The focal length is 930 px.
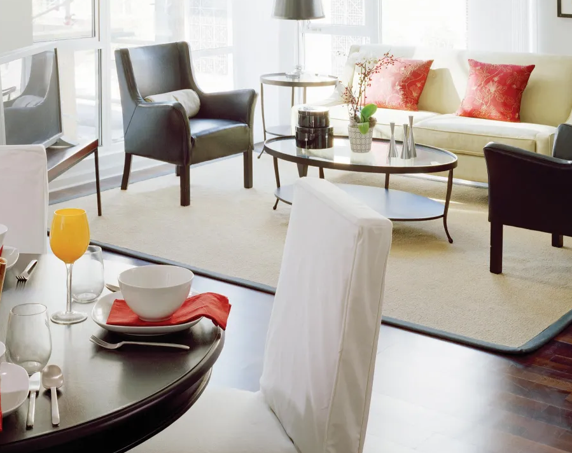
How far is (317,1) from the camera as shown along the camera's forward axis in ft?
23.2

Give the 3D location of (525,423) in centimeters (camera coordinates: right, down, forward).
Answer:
(78, 64, 308)

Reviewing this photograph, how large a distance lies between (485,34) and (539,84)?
0.90m

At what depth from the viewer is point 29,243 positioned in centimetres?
262

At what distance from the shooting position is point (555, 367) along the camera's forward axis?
139 inches

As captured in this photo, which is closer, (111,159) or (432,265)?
(432,265)

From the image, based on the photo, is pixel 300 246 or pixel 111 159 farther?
pixel 111 159

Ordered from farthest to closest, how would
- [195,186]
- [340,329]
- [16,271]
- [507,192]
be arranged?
[195,186] → [507,192] → [16,271] → [340,329]

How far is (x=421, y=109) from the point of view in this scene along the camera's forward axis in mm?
6693

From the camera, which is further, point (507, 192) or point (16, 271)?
point (507, 192)

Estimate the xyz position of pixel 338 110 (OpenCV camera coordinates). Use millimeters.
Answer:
(380, -836, 6636)

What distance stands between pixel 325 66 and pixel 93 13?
93.0 inches

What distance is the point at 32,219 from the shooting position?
2.61 meters

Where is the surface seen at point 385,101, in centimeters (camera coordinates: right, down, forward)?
(72, -90, 662)

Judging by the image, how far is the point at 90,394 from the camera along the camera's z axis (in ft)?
5.29

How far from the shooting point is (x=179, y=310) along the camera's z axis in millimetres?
1894

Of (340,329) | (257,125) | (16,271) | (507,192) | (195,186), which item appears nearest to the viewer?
(340,329)

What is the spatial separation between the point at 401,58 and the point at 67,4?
2445 mm

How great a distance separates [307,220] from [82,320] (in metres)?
0.53

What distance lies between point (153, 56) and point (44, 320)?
4.97 meters

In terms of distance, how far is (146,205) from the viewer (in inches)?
231

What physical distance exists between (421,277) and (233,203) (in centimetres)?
175

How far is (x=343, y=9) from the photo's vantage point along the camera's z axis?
7906 mm
